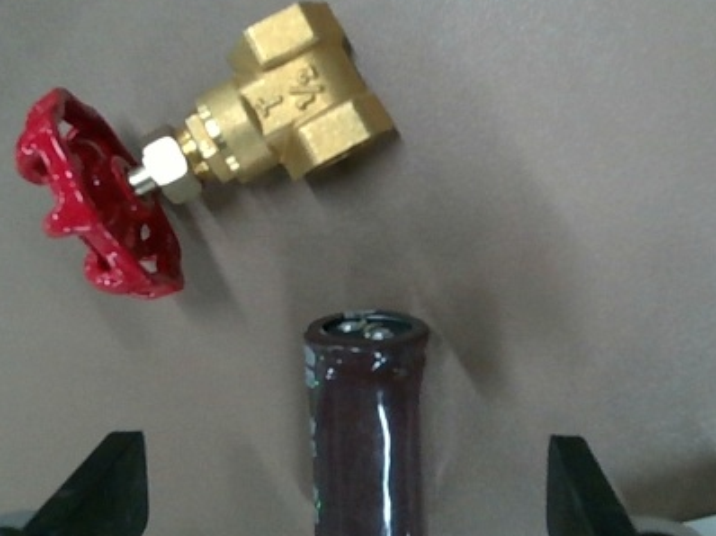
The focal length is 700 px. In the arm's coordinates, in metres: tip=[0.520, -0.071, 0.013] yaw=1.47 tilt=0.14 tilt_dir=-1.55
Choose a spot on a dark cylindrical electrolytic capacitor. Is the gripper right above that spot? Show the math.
Dark cylindrical electrolytic capacitor: at (371, 455)
Spot straight below the gripper: (347, 474)
Error right in the image ≈ 0.006 m
Error up in the image ≈ 0.008 m
Image right, in the arm's axes = (cos(yaw), sin(yaw)) = (cos(1.47), sin(1.47)) = (0.101, 0.995)
Image up, in the arm's axes = (-sin(yaw), cos(yaw)) = (-0.995, 0.101)
Move = error right * image right + error up * image up = 0.006 * (0.101, 0.995) + 0.008 * (-0.995, 0.101) = (-0.007, 0.007) m
Goal = tip + move = (0.520, -0.071) + (-0.007, 0.007) = (0.513, -0.064) m
Distance to move = sqrt((-0.007)^2 + 0.007^2) = 0.010 m
Lined up (within 0.02 m)? 0.010 < 0.02, so yes
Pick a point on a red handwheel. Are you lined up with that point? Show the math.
Red handwheel: at (85, 184)
Spot straight below the gripper: (347, 474)
Error right in the image ≈ -0.050 m
Error up in the image ≈ 0.071 m
Image right, in the arm's axes = (cos(yaw), sin(yaw)) = (cos(1.47), sin(1.47)) = (0.101, 0.995)
Image up, in the arm's axes = (-sin(yaw), cos(yaw)) = (-0.995, 0.101)
Move = error right * image right + error up * image up = -0.050 * (0.101, 0.995) + 0.071 * (-0.995, 0.101) = (-0.076, -0.043) m
Goal = tip + move = (0.520, -0.071) + (-0.076, -0.043) = (0.444, -0.114) m
Distance to move = sqrt((-0.076)^2 + (-0.043)^2) = 0.087 m
Lined up (within 0.02 m)? 0.087 >= 0.02, so no
